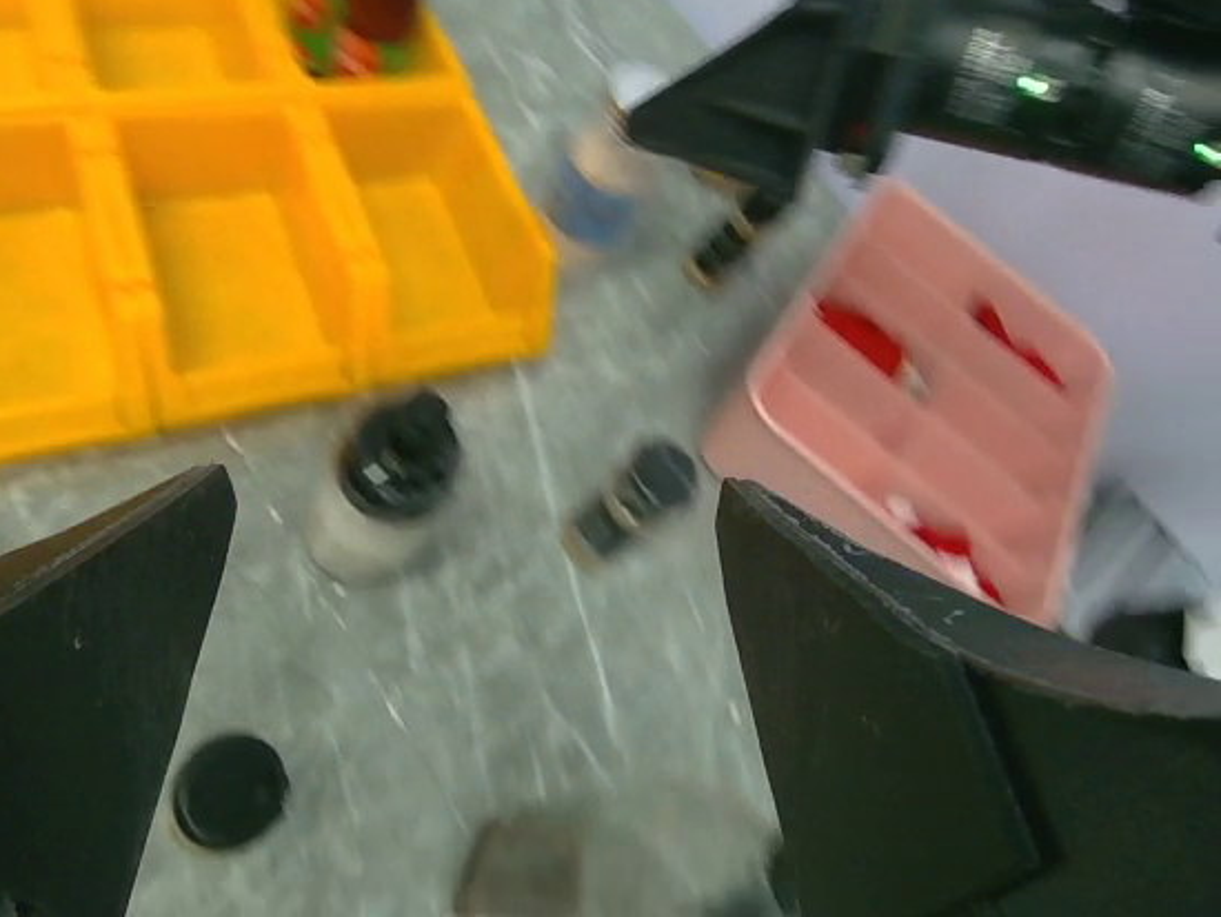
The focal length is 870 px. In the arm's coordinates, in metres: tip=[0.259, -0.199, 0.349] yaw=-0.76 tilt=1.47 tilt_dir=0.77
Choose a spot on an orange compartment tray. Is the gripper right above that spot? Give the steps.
Orange compartment tray: pixel (118, 227)
Spot straight below the gripper: (259, 783)
Offset right in the image ≈ -0.120 m
Offset up in the image ≈ 0.243 m
Image right, in the arm's axes = (cos(yaw), sin(yaw)) = (cos(-0.76), sin(-0.76)) = (0.725, -0.689)
Image up, in the arm's axes = (-sin(yaw), cos(yaw)) = (0.689, 0.725)
Move = offset right · image right + offset up · image up = -0.120 · (0.725, -0.689) + 0.243 · (0.689, 0.725) = (0.080, 0.259) m
Target = tip + move = (0.259, -0.199) + (0.080, 0.259) = (0.339, 0.060) m
Distance to move = √(0.080² + 0.259²) = 0.271 m
Lined up (within 0.02 m)? 0.271 ≥ 0.02, so no
